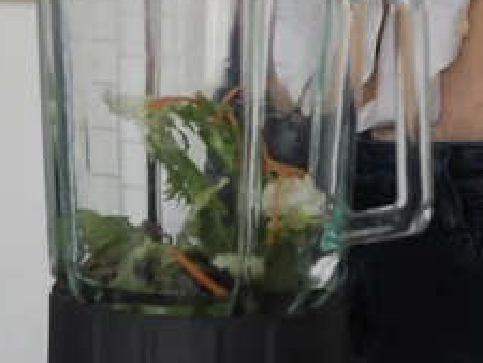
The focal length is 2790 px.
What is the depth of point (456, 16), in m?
1.547
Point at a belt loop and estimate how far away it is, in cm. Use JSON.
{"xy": [447, 190], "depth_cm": 154.0}
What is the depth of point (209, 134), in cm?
127.5
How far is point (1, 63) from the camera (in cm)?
270.7
